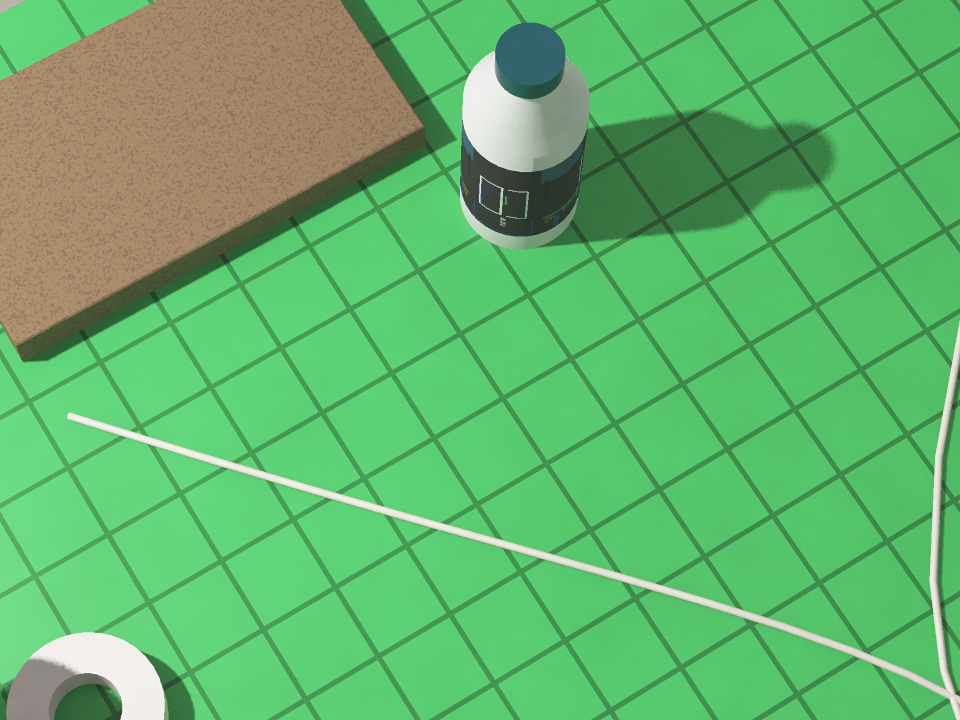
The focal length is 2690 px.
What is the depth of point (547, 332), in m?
1.251
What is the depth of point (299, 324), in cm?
125.0
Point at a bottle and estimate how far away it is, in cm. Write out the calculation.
Position in the image: (523, 139)
Edge pixels: (462, 133), (585, 137)
Span in pixels = √((585 − 462)² + (137 − 133)²) = 123 px
True span ≈ 5.4 cm
Depth = focal length × true span / span in pixels = 2690 × 5.4 / 123 = 118.1 cm
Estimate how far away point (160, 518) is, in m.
1.215
